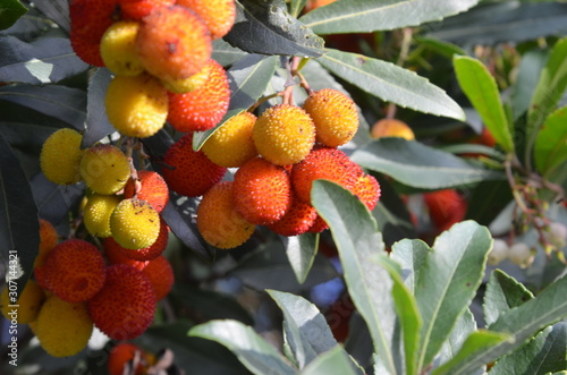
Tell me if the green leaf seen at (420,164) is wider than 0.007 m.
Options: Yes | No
Yes
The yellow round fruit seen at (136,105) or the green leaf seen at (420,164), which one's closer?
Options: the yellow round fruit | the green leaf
the yellow round fruit
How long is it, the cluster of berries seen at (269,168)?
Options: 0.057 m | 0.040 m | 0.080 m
0.057 m
